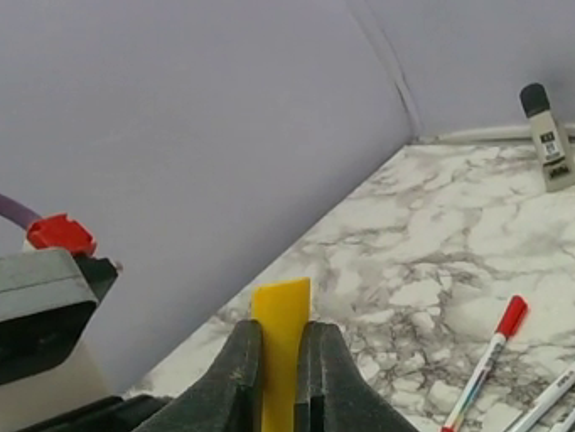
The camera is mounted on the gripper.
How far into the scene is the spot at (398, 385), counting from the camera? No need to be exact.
That's 53 cm.
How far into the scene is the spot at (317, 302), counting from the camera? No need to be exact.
That's 70 cm.
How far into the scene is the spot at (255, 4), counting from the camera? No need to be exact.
That's 83 cm.
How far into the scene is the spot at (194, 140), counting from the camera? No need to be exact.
That's 81 cm.
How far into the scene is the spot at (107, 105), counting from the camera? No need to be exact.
That's 75 cm.
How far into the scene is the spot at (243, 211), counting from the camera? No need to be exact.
That's 85 cm.
